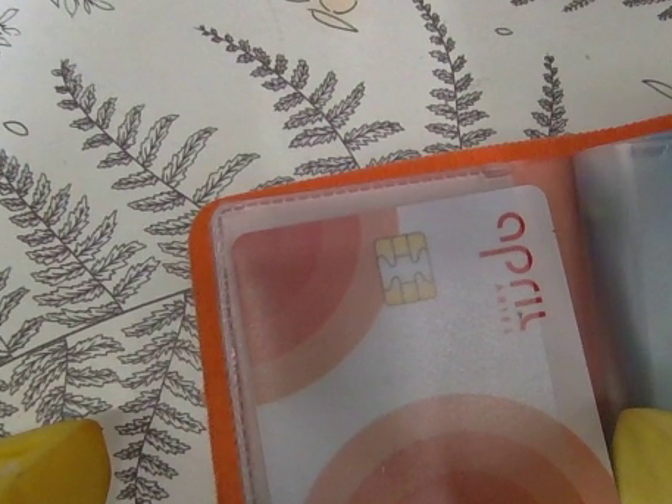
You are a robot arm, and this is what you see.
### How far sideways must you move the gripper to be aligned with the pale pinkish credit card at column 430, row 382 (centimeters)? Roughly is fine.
1 centimetre right or so.

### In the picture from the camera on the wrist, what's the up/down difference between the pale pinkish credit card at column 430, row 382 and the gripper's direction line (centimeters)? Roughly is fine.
I'd say 1 centimetre up.

